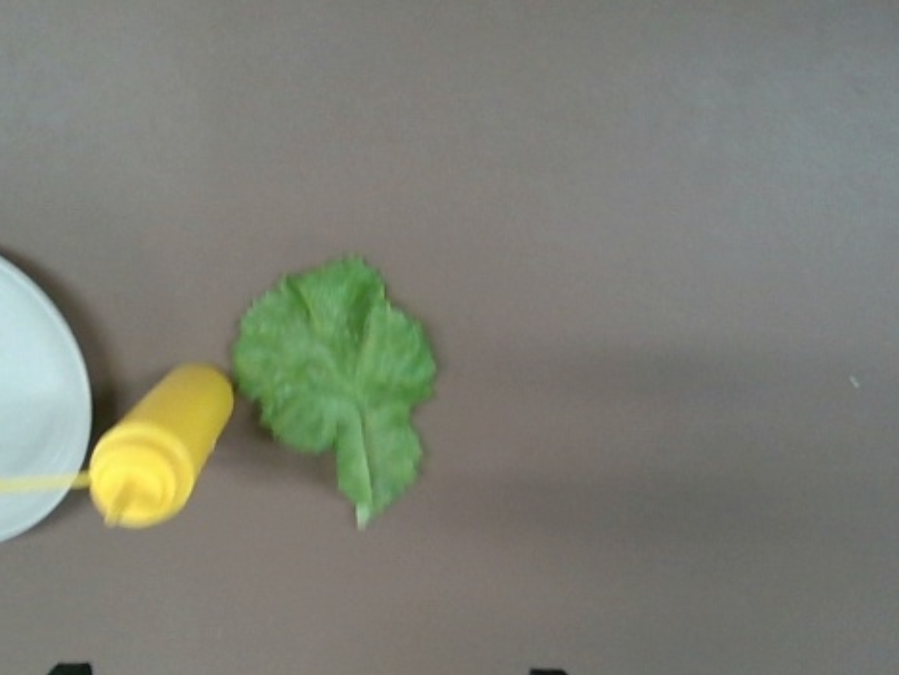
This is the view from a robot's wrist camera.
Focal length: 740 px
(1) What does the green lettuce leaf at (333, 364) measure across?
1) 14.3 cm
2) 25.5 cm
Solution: 1
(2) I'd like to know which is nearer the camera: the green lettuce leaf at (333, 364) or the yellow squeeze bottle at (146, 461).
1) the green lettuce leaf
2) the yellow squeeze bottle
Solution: 2
